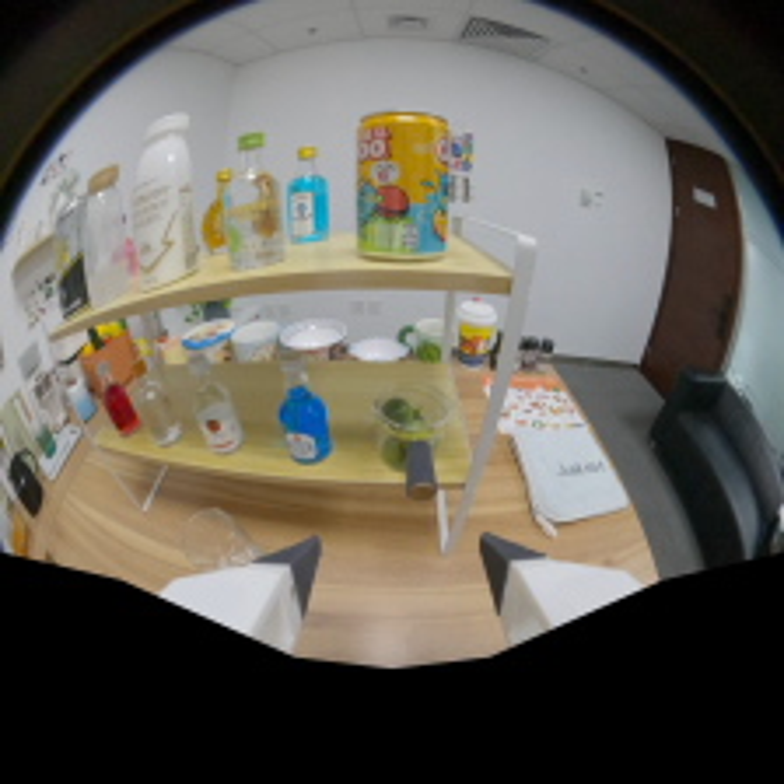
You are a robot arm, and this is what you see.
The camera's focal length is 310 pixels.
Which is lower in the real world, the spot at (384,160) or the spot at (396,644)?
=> The spot at (396,644).
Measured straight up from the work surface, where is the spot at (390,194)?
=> About 0.371 m.
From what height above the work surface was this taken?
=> About 0.368 m.
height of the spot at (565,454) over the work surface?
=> About 0.020 m.
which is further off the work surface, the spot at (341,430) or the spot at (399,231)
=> The spot at (399,231).
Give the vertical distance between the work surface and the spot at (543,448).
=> About 0.021 m.
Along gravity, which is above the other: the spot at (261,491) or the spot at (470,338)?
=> The spot at (470,338).
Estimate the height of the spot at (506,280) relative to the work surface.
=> About 0.329 m.
